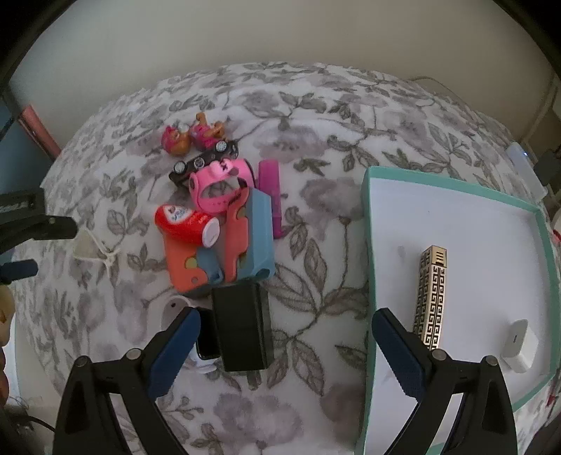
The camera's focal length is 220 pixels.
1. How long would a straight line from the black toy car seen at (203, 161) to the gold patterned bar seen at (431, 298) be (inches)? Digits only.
8.5
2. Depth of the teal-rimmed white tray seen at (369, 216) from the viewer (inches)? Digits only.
5.6
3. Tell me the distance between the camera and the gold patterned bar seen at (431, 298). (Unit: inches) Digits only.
4.7
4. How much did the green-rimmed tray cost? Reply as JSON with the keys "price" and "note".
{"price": null, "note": "The photo can't show what the tray cost."}
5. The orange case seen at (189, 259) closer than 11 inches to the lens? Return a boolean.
True
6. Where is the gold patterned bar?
in the white tray with a green rim
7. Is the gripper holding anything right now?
no, its fingers are open
